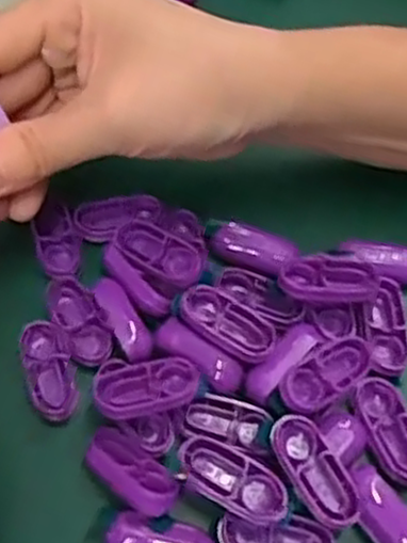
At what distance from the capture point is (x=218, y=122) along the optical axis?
0.810ft

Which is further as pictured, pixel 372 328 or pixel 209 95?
pixel 372 328

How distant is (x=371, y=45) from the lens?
0.883 feet

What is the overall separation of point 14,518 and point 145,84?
0.149m

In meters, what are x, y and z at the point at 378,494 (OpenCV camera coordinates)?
(0.053, 0.067, 0.264)

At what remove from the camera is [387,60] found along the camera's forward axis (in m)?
0.268

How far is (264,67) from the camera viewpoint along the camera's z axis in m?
0.254

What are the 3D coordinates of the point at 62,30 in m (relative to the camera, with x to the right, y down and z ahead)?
(-0.045, -0.077, 0.241)

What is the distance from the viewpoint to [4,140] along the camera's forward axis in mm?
237

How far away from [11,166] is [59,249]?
0.058 meters

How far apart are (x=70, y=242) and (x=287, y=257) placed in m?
0.081

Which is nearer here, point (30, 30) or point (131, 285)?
point (30, 30)

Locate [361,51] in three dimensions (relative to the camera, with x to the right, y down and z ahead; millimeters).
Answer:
(54, -75, 267)

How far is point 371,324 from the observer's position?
0.291m

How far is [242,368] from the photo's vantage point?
27.6 centimetres

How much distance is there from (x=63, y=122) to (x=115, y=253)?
0.217ft

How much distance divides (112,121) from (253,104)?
47 mm

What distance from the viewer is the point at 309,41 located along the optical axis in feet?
0.866

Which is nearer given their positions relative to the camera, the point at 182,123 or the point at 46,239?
the point at 182,123

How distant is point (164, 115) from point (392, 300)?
0.112m

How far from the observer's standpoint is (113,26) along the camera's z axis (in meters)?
0.240
